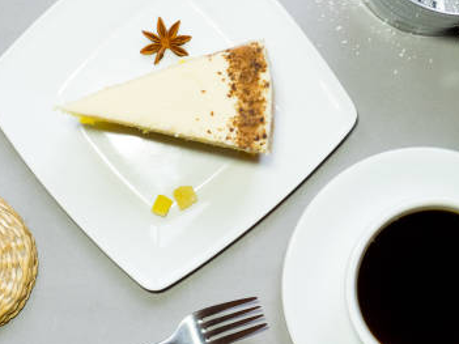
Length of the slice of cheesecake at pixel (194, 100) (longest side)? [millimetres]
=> about 119 mm
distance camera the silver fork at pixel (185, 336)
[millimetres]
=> about 476 mm
